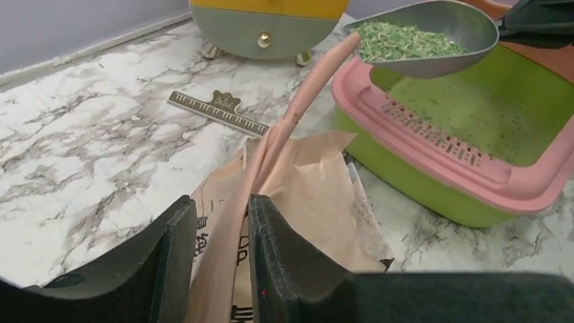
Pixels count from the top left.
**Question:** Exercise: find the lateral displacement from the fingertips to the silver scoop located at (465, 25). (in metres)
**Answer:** 0.219 metres to the right to line up with the silver scoop located at (465, 25).

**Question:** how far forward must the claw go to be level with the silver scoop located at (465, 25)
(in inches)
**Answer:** I'd say 10.0 inches.

